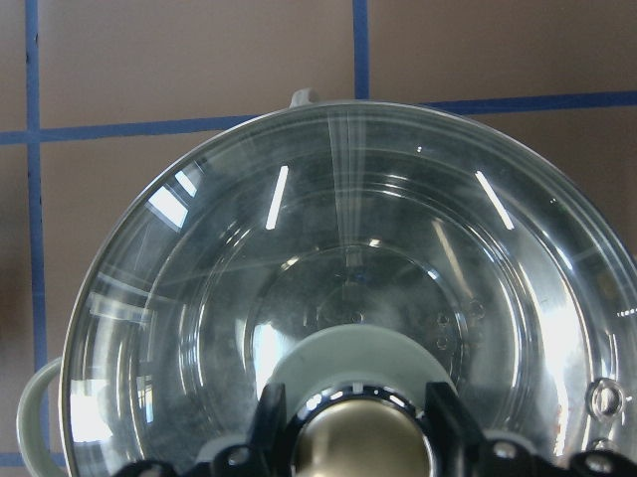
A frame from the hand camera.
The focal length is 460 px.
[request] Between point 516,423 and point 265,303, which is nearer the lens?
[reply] point 516,423
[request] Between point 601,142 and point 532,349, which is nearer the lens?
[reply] point 532,349
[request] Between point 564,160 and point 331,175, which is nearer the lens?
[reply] point 331,175
